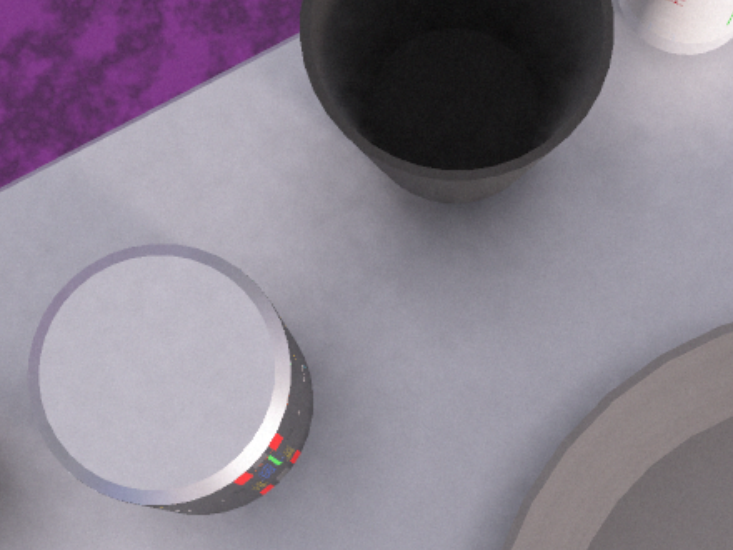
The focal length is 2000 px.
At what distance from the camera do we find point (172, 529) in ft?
2.189

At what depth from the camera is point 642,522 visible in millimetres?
658

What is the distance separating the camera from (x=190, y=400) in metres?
0.562

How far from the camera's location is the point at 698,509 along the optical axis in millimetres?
658

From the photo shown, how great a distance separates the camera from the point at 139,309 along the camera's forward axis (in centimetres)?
56.7

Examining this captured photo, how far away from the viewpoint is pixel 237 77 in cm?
68.9

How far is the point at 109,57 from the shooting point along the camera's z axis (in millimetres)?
1387
